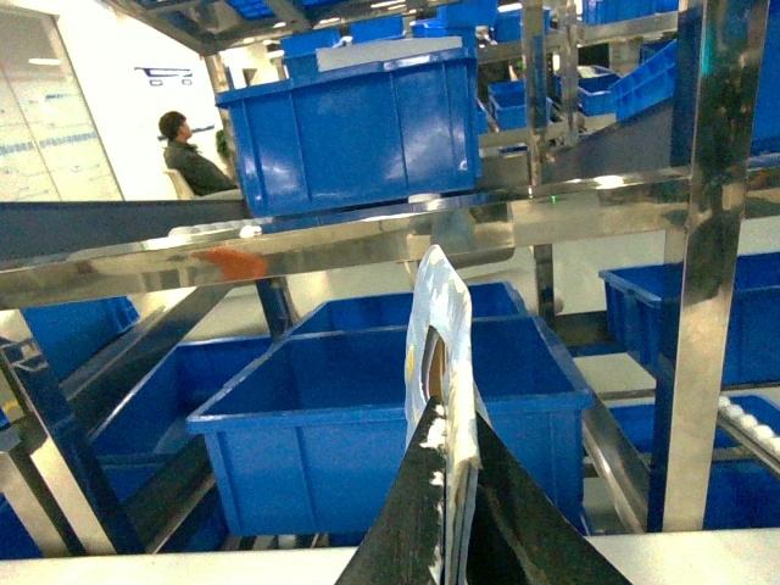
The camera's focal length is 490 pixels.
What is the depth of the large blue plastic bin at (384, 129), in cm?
66.0
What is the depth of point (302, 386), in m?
0.913
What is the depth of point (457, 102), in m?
0.624
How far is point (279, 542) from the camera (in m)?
0.642
